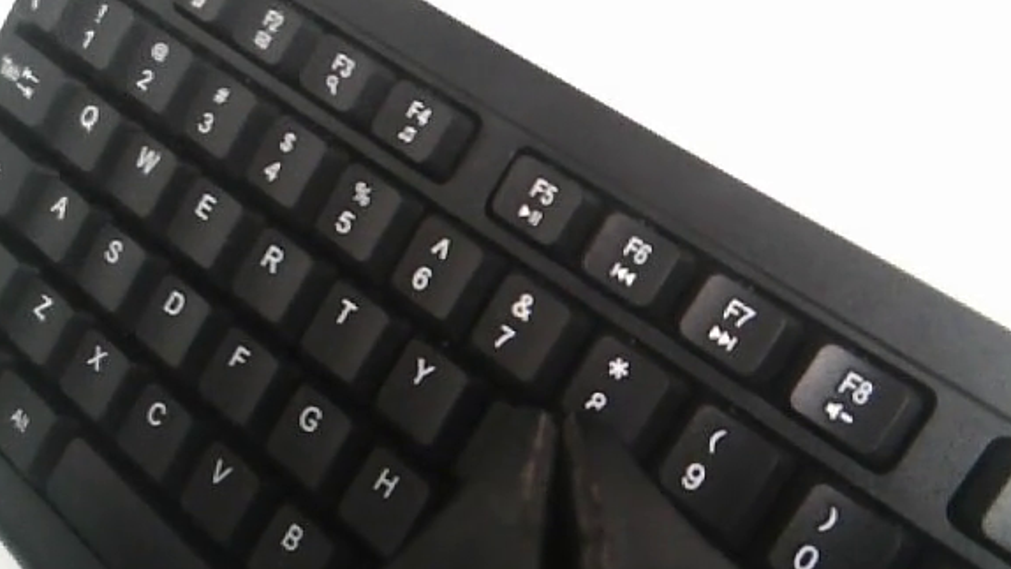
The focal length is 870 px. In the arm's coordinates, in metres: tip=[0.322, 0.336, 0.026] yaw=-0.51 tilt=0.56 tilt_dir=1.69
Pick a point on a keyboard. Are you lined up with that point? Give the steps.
Keyboard: at (303, 229)
Going straight down, the gripper lands at: (593, 499)
Gap right in the picture ≈ -0.059 m
Gap up in the picture ≈ 0.046 m
Picture right, in the arm's axes = (cos(yaw), sin(yaw)) = (cos(-0.51), sin(-0.51)) = (0.873, -0.488)
Picture up, in the arm's axes = (-sin(yaw), cos(yaw)) = (0.488, 0.873)
Move = gap right * picture right + gap up * picture up = -0.059 * (0.873, -0.488) + 0.046 * (0.488, 0.873) = (-0.029, 0.069) m
Target = tip + move = (0.322, 0.336) + (-0.029, 0.069) = (0.293, 0.405) m
Distance to move = sqrt((-0.029)^2 + 0.069^2) = 0.075 m
Lined up (within 0.02 m)? 0.075 >= 0.02, so no
